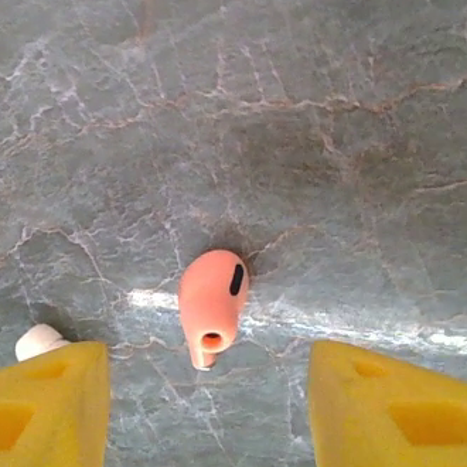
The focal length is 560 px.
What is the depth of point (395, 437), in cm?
6.2
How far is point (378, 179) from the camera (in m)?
0.12
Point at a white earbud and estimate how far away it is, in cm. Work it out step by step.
Position in the image: (40, 340)
Opposite edges: (14, 348), (58, 332)
Size in the image = √((58 − 14)² + (348 − 332)²) = 47 px
True size ≈ 1.2 cm
Depth = focal length × true size ÷ size in the image = 560 × 1.2 ÷ 47 = 14.3 cm
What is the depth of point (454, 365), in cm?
11.9
